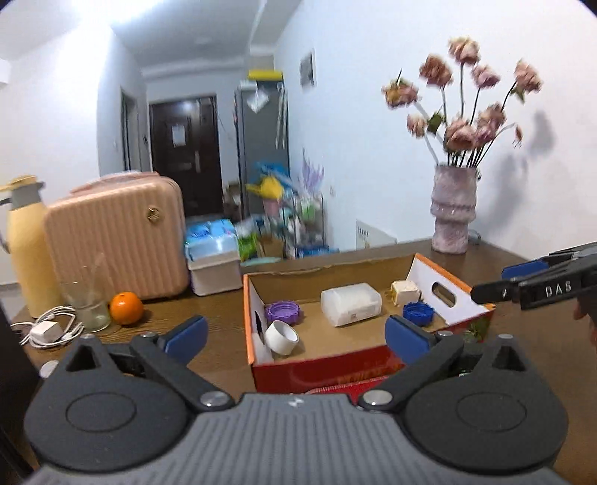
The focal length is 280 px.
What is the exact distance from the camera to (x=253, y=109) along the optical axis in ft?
8.84

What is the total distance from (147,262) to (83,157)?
2387 millimetres

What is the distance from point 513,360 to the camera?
69 mm

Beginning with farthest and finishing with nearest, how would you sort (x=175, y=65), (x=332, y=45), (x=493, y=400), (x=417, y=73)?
(x=175, y=65), (x=332, y=45), (x=417, y=73), (x=493, y=400)

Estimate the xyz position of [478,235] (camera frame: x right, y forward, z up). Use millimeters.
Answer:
(564, 743, 41)

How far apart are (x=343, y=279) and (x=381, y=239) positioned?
3.287 feet

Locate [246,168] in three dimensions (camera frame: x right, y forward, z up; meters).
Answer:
(-0.553, 2.880, 0.864)

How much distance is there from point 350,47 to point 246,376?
1.73 m

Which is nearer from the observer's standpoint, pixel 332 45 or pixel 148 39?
pixel 332 45

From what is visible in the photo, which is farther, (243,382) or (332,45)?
(332,45)

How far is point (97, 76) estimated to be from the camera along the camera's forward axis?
1.72m

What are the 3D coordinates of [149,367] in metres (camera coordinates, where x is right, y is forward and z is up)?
(-0.047, 0.073, -0.037)

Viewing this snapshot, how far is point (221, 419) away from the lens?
0.05 meters

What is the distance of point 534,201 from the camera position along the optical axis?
21.95 inches

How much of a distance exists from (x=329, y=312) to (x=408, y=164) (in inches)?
37.34

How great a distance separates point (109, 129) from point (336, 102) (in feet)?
7.52

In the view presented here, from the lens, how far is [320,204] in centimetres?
214.1

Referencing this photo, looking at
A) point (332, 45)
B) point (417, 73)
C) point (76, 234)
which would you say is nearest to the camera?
point (76, 234)

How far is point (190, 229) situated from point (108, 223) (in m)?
0.18

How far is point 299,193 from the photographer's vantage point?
233.8 centimetres

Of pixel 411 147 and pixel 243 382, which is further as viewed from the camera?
pixel 411 147

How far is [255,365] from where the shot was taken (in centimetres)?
25.0

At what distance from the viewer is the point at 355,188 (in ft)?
5.38
